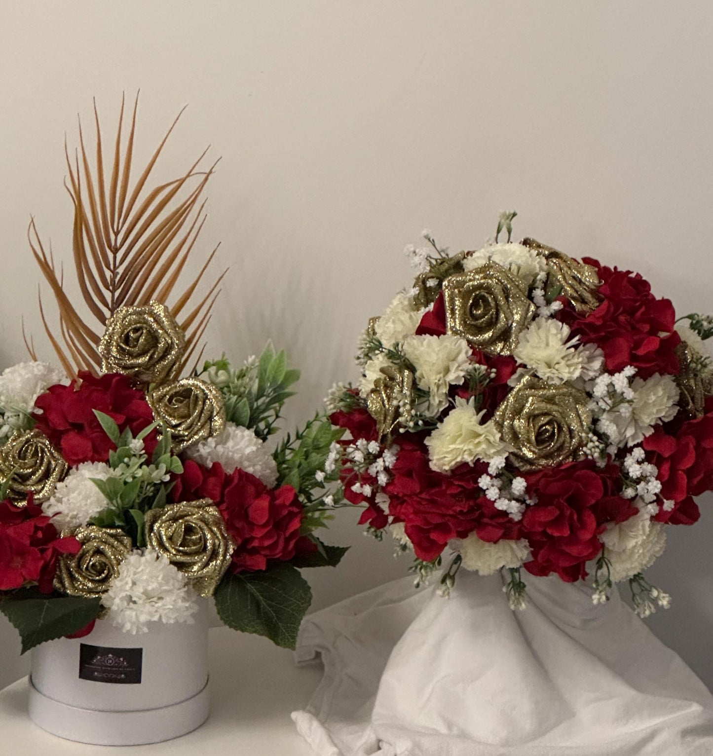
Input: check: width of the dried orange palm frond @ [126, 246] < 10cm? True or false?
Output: false
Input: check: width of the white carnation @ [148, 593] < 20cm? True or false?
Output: true
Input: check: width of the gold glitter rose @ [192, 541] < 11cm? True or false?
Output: true
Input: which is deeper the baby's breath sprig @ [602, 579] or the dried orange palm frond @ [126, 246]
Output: Looks like the dried orange palm frond.
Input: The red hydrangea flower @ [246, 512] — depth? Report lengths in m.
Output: 1.164m.
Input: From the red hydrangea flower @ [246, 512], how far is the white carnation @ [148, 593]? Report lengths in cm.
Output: About 11.0cm.
